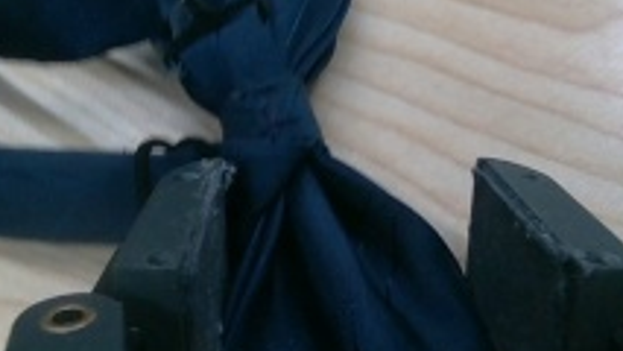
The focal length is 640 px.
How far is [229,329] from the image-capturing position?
91 millimetres

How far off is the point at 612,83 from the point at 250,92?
0.08 meters

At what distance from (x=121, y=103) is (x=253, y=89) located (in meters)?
0.04

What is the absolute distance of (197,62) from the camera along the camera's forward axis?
0.11 meters

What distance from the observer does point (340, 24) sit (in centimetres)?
13.6

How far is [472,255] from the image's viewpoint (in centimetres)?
9.4

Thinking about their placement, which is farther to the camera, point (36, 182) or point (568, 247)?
point (36, 182)

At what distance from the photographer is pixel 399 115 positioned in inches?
5.15

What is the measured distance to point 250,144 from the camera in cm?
10.2

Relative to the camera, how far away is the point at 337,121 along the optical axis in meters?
0.13

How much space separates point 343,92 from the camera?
0.438 ft

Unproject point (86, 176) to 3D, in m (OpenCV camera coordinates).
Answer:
(-0.036, 0.000, 0.100)

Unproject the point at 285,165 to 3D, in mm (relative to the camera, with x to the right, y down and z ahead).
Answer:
(-4, -2, 100)

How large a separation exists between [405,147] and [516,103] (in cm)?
2.5

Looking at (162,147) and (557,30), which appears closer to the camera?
(162,147)

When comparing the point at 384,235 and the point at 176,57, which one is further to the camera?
the point at 176,57

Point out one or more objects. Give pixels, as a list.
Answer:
- navy bow tie [267,223]

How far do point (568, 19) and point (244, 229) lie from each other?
0.09 meters
